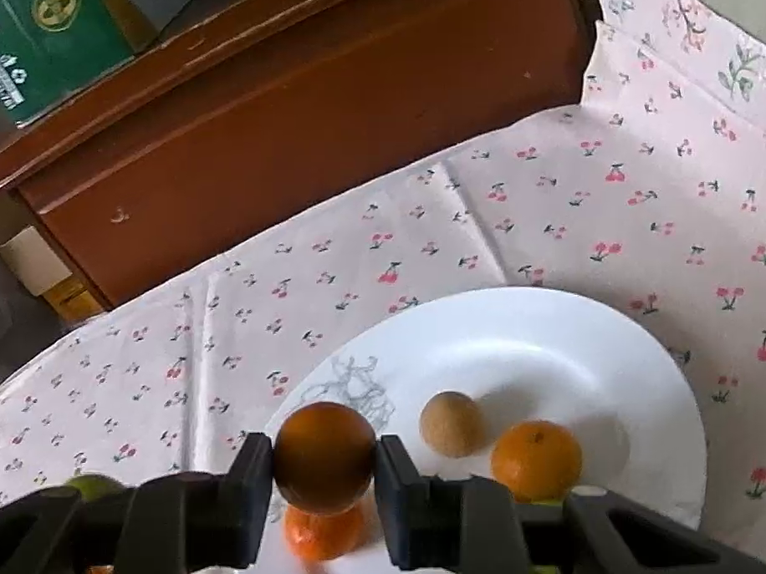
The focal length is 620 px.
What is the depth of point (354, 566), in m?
0.24
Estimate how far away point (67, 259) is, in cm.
47.6
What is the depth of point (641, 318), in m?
0.26
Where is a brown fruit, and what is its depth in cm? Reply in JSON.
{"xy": [450, 424], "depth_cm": 24.3}
